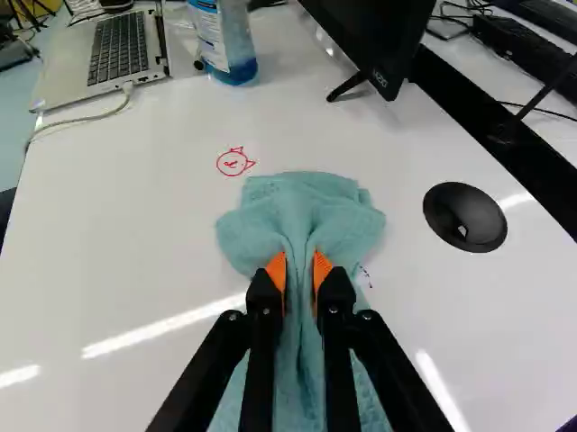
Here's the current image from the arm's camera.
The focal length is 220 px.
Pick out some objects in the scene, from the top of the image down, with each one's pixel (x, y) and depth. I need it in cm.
- blue liquid bottle: [226, 46]; 30.4 cm
- black keyboard: [119, 48]; 39.5 cm
- black keyboard: [522, 53]; 35.7 cm
- silver laptop: [90, 58]; 38.1 cm
- white charging cable: [127, 87]; 33.7 cm

